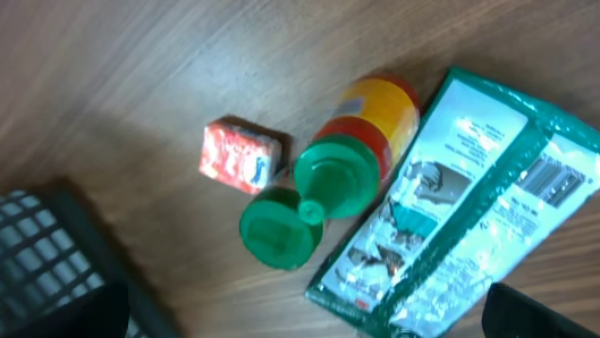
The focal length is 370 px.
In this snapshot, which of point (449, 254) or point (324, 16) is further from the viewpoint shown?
point (449, 254)

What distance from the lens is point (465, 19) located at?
26.0 cm

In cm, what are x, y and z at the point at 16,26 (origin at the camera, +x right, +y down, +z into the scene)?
(-32.8, -16.5, 42.6)

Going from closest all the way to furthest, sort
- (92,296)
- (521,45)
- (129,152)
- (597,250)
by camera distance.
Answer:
(92,296), (521,45), (597,250), (129,152)

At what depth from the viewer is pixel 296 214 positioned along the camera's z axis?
0.277m

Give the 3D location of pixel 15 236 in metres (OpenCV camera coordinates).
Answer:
(-0.328, 0.078, 0.427)

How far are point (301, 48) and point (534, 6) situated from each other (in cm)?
17.2

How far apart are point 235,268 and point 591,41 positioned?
15.73 inches

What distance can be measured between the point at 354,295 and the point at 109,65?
0.356 metres

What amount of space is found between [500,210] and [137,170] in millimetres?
389

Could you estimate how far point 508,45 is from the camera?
256 millimetres

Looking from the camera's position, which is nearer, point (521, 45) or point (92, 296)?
point (92, 296)

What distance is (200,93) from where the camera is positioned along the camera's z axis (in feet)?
1.207

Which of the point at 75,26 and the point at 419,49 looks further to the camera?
the point at 75,26

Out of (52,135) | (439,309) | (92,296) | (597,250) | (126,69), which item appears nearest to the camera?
(92,296)

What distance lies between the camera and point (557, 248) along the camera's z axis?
29.9cm

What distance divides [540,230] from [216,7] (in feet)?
1.077

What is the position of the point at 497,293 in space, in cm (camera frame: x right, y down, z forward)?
(4.8, 3.0, 8.9)

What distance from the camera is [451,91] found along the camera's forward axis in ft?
0.876

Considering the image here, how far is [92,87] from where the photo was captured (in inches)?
16.52

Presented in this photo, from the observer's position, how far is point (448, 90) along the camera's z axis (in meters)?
0.268

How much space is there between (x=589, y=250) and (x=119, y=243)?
53.4cm

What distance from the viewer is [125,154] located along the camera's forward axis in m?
0.441
